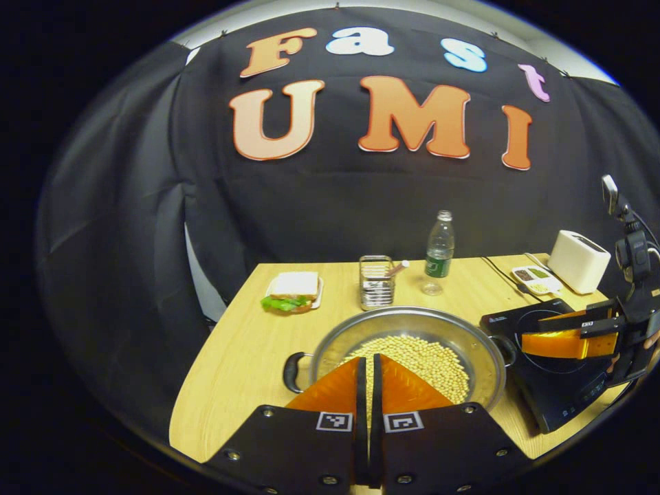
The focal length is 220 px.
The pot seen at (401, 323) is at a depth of 36 centimeters.
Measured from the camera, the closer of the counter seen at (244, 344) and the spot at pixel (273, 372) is the spot at pixel (273, 372).
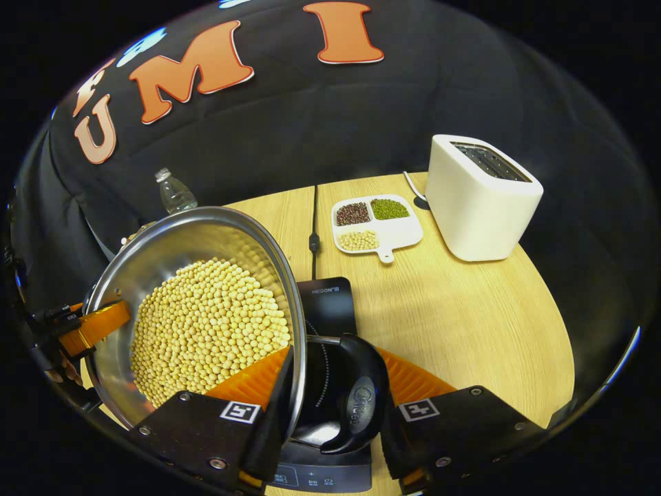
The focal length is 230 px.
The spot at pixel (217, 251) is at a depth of 19 centimeters.
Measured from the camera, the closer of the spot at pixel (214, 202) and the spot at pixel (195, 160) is the spot at pixel (195, 160).
